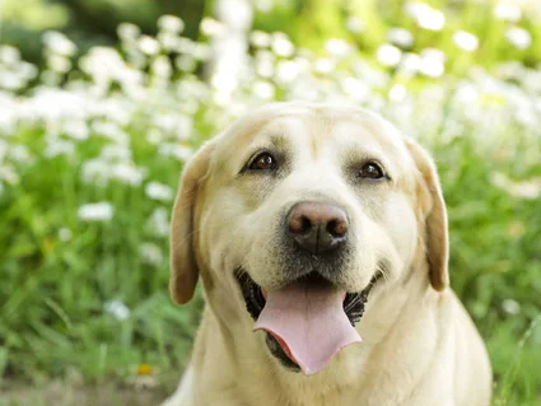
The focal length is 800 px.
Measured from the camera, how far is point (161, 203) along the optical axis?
4902 millimetres

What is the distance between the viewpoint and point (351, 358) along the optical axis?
2548 millimetres

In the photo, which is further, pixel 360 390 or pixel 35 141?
pixel 35 141

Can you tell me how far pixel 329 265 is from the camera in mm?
2300

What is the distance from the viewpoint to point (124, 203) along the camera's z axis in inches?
192

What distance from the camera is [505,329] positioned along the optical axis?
4404 mm

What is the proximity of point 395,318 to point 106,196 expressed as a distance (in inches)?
106

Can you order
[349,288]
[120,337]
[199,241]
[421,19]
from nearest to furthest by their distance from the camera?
1. [349,288]
2. [199,241]
3. [120,337]
4. [421,19]

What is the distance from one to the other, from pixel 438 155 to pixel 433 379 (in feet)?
9.31

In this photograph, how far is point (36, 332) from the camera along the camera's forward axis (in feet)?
13.8

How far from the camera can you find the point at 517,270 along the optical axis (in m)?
5.11

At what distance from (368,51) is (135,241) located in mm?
10339

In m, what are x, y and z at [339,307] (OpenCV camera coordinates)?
(0.20, 0.31, 2.40)

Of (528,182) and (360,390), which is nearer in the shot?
(360,390)

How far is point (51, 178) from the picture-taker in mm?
4775

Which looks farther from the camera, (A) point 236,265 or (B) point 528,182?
(B) point 528,182

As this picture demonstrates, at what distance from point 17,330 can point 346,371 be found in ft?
7.51

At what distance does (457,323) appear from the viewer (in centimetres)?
304

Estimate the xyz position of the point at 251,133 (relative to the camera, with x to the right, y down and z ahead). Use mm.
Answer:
(-64, -235, 2693)

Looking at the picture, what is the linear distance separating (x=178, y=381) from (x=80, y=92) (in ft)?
10.1

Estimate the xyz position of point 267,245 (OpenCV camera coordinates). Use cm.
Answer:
(-1, 12, 231)

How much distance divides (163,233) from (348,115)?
6.79 feet

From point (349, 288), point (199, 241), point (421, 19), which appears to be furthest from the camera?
point (421, 19)
